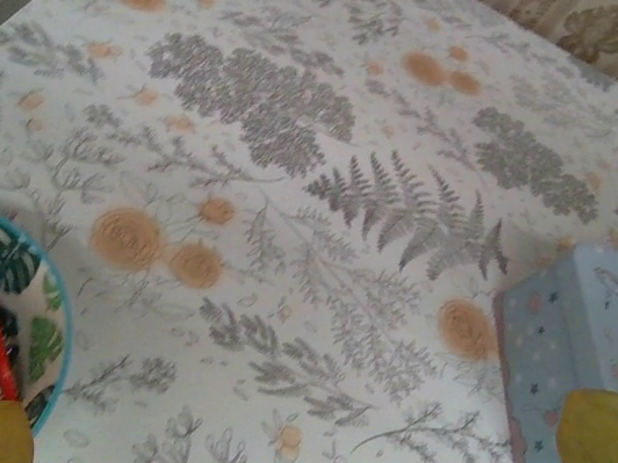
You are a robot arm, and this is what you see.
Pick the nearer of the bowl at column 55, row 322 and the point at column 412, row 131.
bowl at column 55, row 322
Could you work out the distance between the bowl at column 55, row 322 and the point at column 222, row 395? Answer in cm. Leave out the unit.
9.6
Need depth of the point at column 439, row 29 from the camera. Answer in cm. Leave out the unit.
50.9
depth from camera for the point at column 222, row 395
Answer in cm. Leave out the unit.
26.7
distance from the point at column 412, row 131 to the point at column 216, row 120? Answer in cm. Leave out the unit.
15.8
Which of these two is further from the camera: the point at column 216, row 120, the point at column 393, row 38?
point at column 393, row 38
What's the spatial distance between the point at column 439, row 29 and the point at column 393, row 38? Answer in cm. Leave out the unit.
6.4
